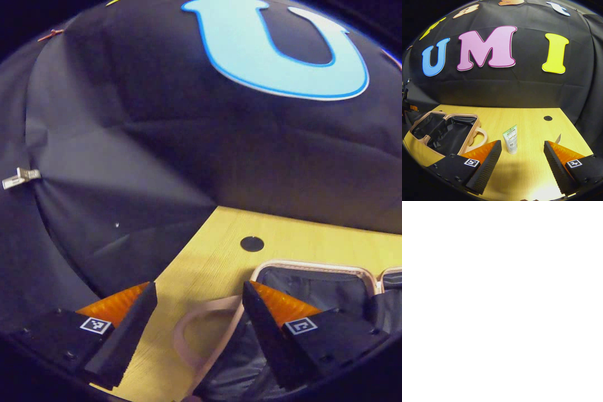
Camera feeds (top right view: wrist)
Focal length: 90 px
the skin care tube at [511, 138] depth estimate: 24.7 cm.
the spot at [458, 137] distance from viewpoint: 38.4 cm.
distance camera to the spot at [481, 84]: 55.4 cm.
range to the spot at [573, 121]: 61.0 cm.
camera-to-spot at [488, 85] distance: 55.7 cm.
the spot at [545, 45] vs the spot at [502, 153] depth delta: 9.4 cm.
